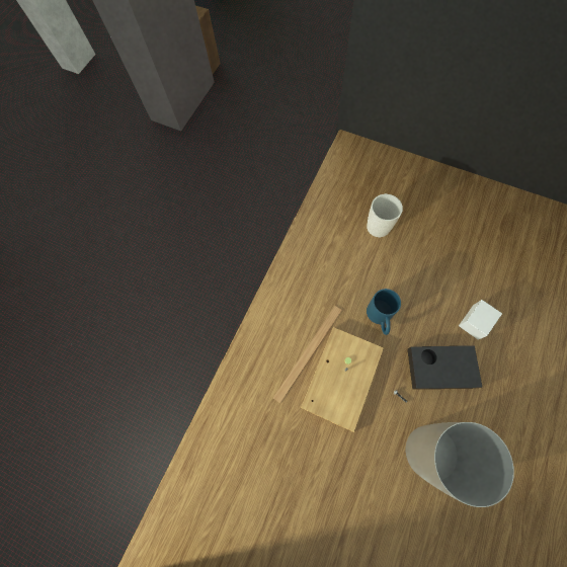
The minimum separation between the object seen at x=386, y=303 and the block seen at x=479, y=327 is 0.165 m.
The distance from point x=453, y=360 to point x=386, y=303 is 0.205 m.
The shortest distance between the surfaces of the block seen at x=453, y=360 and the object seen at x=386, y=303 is 0.062 m.
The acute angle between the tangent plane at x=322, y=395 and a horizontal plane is 0 degrees.
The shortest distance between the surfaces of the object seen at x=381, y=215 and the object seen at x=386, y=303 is 0.175 m.
